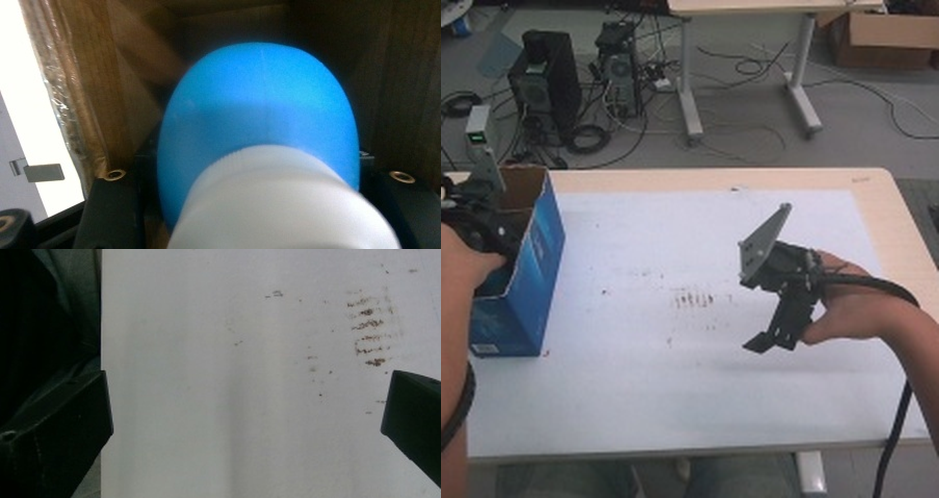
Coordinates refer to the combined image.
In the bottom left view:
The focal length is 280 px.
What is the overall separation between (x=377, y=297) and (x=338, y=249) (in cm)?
5.7

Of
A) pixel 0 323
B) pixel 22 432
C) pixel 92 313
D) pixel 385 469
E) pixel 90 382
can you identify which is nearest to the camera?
pixel 22 432

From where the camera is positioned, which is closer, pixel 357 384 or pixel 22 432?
pixel 22 432

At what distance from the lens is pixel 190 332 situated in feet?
0.803

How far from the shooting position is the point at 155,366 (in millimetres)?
241

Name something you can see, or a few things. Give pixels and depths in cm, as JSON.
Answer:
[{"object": "bare white sheet", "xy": [219, 402], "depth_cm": 23.4}]

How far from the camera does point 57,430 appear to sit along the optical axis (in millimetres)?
69

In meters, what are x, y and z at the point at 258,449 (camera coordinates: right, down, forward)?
(0.031, 0.062, 0.227)

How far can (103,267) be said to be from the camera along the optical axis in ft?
0.844

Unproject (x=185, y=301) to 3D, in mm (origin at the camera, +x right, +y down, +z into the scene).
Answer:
(-31, -65, 250)

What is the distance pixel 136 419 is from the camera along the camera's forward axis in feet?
0.767

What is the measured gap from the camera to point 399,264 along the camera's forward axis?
0.816 ft

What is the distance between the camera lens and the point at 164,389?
0.778 ft

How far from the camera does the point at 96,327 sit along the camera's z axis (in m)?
0.383

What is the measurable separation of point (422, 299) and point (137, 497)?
0.972 ft

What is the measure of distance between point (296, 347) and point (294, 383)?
31mm

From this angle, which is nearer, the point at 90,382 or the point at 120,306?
the point at 90,382

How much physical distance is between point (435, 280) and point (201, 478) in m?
0.269
